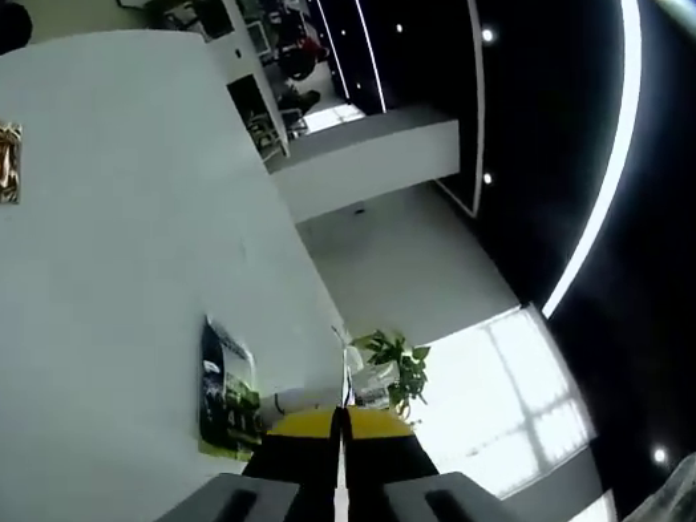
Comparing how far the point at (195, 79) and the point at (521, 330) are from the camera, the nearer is the point at (195, 79).
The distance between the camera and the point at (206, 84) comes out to 0.52 metres.
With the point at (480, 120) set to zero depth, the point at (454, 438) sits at -0.35 metres.
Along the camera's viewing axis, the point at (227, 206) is 0.47 metres out.
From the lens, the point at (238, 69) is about 1.57 metres away.
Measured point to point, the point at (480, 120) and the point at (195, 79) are 2.69 metres apart.
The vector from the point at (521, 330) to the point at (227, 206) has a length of 2.92 metres.
